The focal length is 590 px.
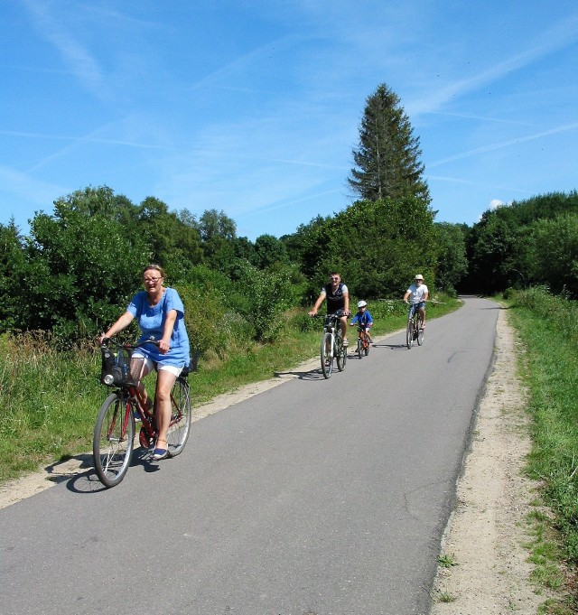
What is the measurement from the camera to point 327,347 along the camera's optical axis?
11.1 m

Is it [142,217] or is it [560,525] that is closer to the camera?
[560,525]

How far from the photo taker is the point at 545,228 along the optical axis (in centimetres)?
5984

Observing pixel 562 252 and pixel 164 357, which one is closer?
pixel 164 357

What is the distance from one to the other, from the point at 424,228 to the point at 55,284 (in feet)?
123

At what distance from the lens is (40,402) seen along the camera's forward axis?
7.80 metres

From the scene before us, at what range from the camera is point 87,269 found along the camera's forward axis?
12945 millimetres

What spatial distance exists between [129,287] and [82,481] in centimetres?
879

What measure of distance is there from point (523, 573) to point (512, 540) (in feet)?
1.62

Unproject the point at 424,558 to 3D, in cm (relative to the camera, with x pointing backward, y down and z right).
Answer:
(-383, 163, 87)

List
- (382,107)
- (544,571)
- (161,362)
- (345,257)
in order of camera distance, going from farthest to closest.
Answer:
1. (382,107)
2. (345,257)
3. (161,362)
4. (544,571)

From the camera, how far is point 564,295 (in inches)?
1500

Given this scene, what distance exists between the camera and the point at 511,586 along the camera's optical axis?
3502mm

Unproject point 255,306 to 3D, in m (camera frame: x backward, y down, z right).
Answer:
(-15.64, -0.02, -0.90)

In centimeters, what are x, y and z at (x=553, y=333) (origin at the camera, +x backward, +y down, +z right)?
(-1959, 87, 876)

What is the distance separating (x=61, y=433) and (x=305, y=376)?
17.5 ft

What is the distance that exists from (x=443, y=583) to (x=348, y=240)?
1418 inches

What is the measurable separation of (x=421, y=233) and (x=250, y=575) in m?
44.3

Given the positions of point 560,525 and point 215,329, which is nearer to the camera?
point 560,525

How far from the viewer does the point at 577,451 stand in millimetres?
5852

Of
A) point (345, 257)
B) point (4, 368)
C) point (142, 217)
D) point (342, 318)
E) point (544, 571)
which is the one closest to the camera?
point (544, 571)

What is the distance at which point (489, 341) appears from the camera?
17453 millimetres

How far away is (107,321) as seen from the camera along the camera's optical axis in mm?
13109
